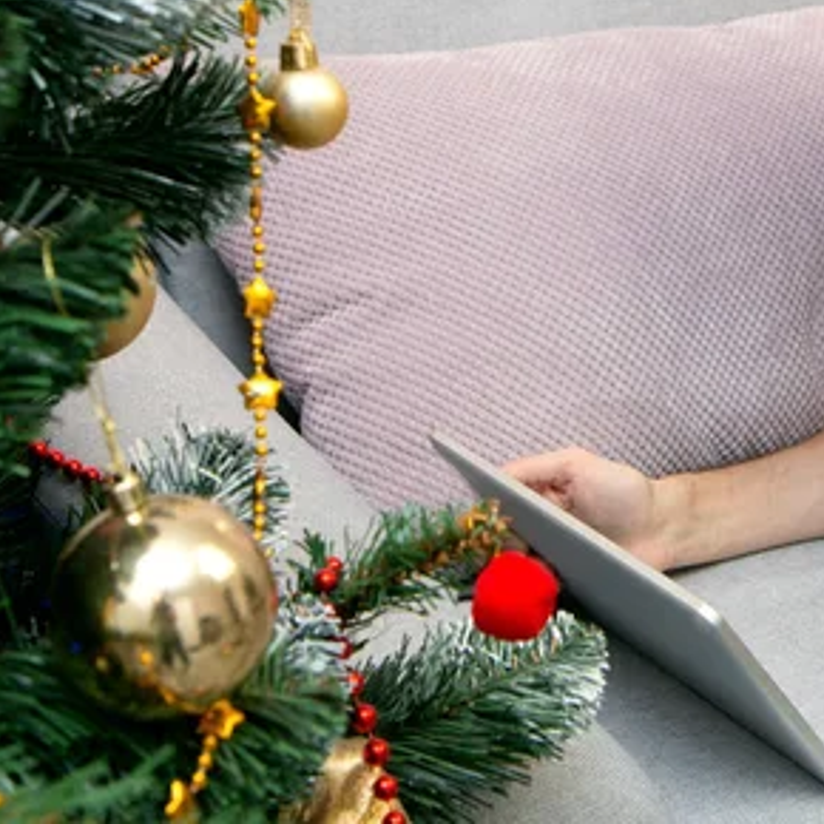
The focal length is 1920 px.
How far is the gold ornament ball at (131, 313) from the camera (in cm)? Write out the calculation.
Endpoints: (147, 257), (104, 359)
Physical size ≈ 4.3 cm
Apparent size = √((147 - 104)² + (359 - 257)²) = 111 px
Depth = focal length × physical size / apparent size = 1920 × 4.3 / 111 = 74.4 cm
